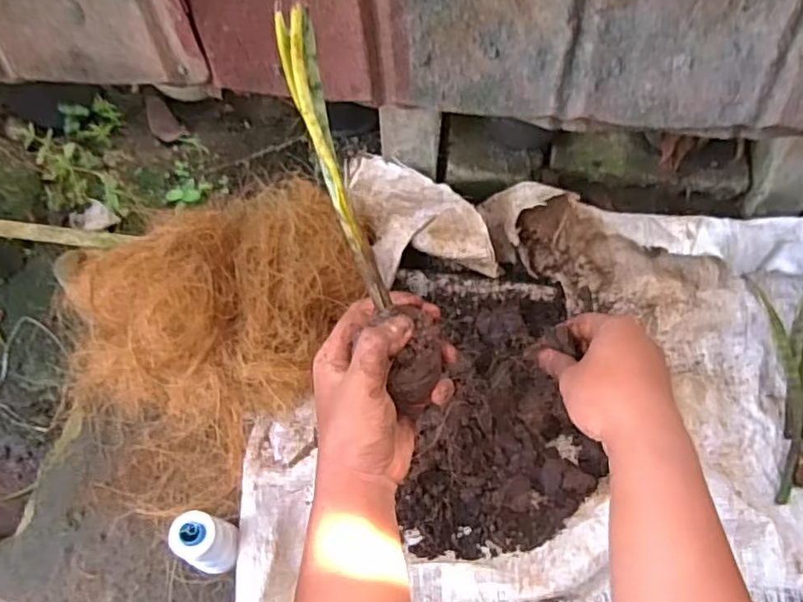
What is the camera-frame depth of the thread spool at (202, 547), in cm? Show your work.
Edges: (167, 543), (238, 543)
Physical size parallel to the image plane ≈ 7.9 cm
Size in pixels = 238 − 167 = 71 px
Focal length ≈ 640 px
Distance = focal length × physical size ÷ size in pixels = 640 × 7.9 ÷ 71 = 71.2 cm
